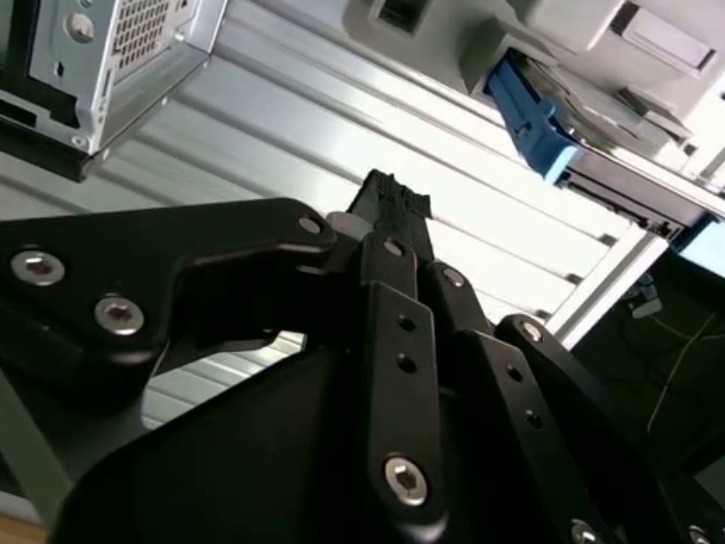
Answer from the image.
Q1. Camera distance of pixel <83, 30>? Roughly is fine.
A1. 17cm

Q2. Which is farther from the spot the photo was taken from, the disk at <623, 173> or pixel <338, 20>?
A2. pixel <338, 20>

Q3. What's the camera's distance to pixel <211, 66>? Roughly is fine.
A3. 34cm

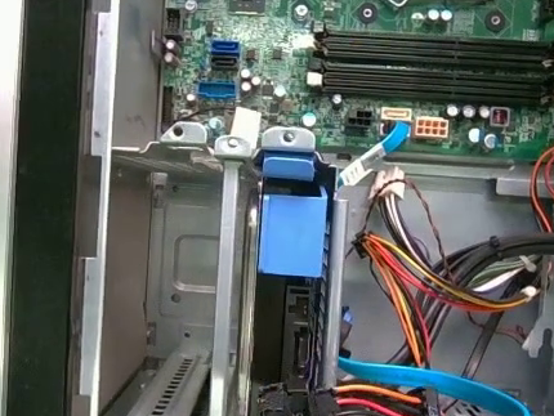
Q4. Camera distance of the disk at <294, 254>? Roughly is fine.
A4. 17cm

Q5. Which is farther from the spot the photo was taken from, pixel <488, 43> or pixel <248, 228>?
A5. pixel <488, 43>

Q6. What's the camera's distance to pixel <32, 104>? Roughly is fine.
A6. 15cm

